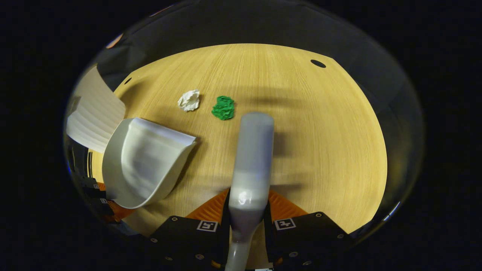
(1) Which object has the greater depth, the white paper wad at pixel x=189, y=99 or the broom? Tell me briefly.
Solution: The white paper wad.
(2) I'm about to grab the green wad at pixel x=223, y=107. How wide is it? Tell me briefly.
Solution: Roughly 3.2 cm.
